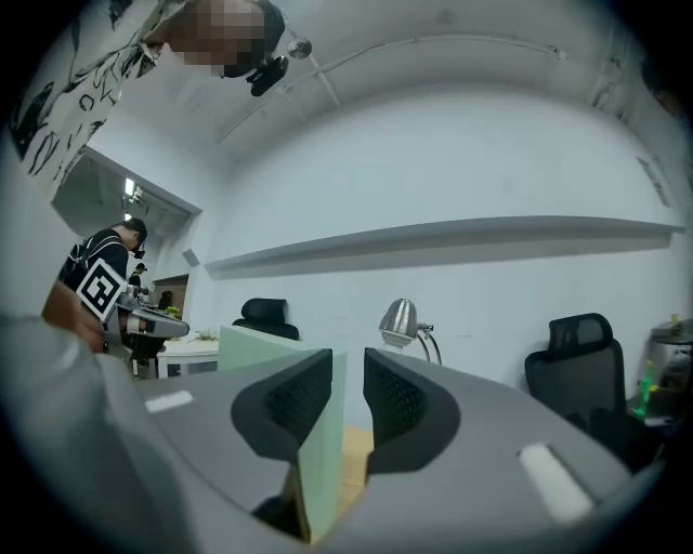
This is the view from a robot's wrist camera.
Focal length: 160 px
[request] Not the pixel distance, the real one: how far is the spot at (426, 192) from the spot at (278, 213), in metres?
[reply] 0.945
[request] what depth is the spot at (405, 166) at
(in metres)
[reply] 0.770
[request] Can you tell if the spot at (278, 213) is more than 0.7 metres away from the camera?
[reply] yes
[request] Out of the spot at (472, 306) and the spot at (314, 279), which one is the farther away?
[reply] spot at (314, 279)
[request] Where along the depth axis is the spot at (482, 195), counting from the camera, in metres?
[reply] 0.575
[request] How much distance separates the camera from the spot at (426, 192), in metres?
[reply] 0.689
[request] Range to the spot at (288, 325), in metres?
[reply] 0.935
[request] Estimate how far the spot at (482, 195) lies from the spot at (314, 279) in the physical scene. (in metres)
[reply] 0.994
